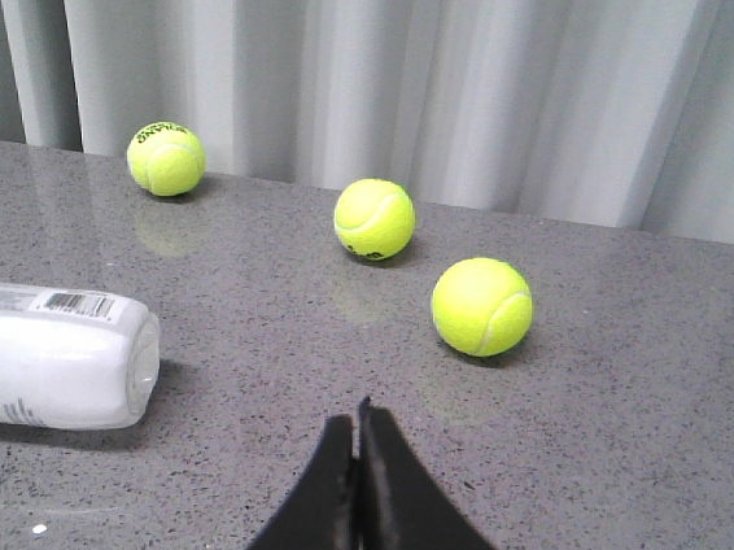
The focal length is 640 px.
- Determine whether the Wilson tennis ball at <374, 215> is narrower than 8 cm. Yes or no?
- Yes
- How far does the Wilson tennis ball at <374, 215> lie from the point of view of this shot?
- 50.3 cm
